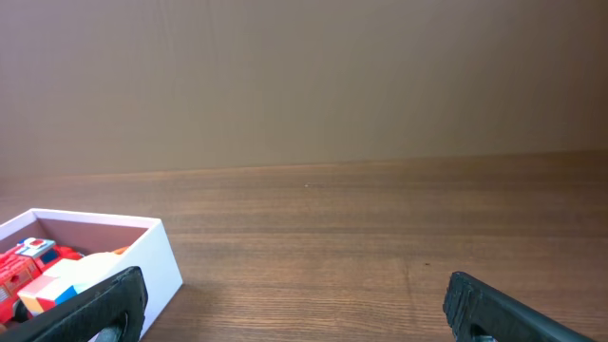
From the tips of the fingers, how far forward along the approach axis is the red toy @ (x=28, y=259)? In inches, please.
6.9

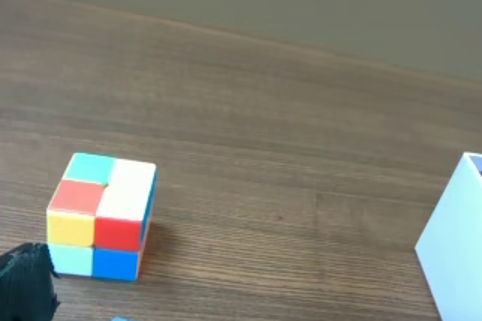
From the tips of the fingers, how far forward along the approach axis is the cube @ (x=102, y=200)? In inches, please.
5.5

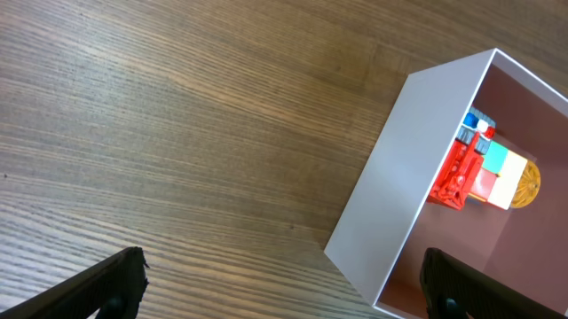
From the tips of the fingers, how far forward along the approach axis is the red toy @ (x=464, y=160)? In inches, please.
4.8

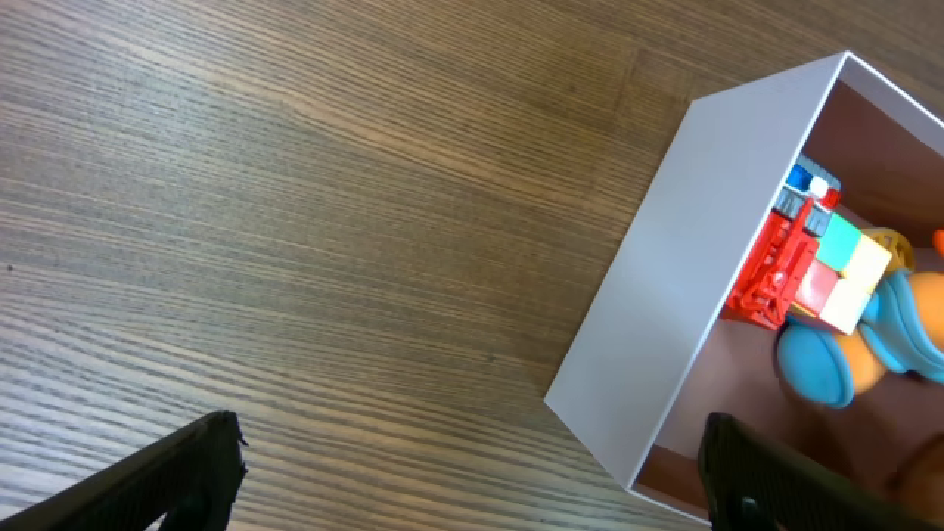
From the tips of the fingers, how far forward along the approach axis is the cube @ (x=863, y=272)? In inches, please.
5.8

